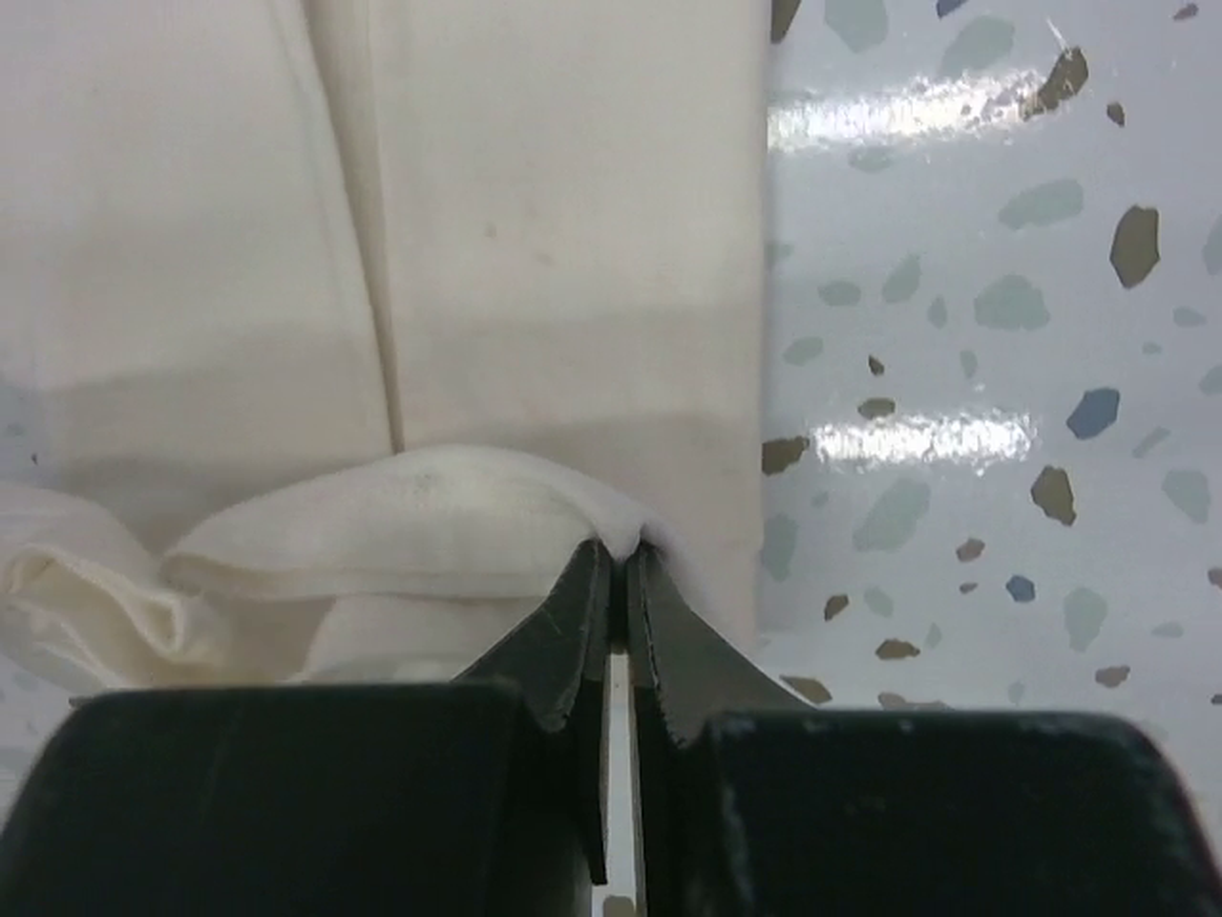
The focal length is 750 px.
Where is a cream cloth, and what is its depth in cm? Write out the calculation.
Location: (554, 157)
Opposite edges: (380, 320), (760, 320)
Apparent size = 760 - 380 = 380 px
True size: about 11.3 cm
Depth = focal length * true size / apparent size = 750 * 11.3 / 380 = 22.3 cm
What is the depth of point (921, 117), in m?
0.195
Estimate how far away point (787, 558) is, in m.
0.235
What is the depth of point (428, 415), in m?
0.232
